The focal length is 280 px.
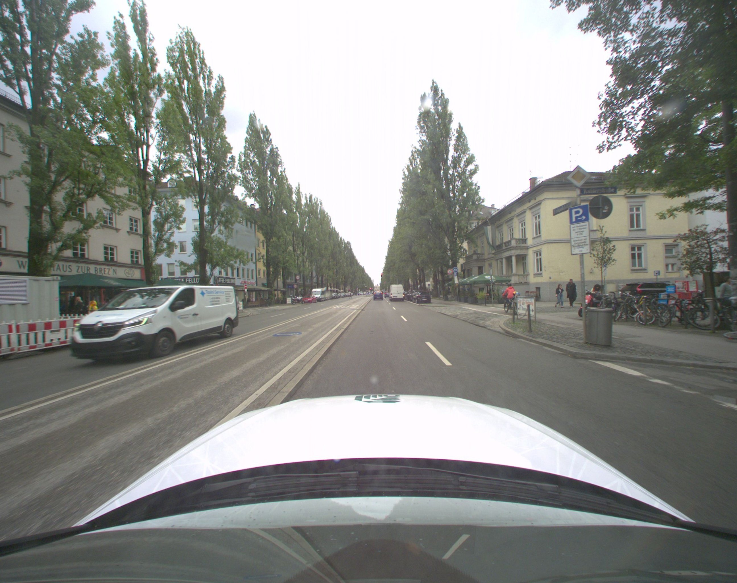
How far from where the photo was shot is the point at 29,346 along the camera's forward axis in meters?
8.77

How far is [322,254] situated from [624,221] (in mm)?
56862

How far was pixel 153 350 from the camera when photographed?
284 inches

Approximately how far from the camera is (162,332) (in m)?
7.37

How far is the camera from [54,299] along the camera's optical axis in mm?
9621

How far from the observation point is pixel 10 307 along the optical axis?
8482 mm

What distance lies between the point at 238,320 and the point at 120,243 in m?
21.6

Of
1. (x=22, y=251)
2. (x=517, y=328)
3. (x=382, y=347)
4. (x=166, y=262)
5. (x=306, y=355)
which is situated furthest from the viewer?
(x=166, y=262)

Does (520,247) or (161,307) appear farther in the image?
(520,247)

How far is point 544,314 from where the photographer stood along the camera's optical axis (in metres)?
14.2

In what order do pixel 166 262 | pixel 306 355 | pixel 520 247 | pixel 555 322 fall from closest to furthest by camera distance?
1. pixel 306 355
2. pixel 555 322
3. pixel 520 247
4. pixel 166 262

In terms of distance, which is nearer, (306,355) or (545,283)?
(306,355)

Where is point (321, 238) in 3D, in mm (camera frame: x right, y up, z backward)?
(-13245, 12959, -69932)

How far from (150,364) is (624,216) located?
3562 centimetres

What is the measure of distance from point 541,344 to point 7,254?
28.5 metres

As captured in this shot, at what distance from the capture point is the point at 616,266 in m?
25.7

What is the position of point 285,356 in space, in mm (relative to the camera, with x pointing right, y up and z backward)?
(-1993, -1497, -6244)

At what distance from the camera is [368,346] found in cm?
755

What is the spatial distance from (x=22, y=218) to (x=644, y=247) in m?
48.3

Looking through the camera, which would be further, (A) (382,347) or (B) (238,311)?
(B) (238,311)

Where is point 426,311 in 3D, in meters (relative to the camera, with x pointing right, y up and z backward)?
(3.87, -1.56, -20.13)

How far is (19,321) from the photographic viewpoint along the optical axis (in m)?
8.56

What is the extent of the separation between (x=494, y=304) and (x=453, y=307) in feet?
15.3
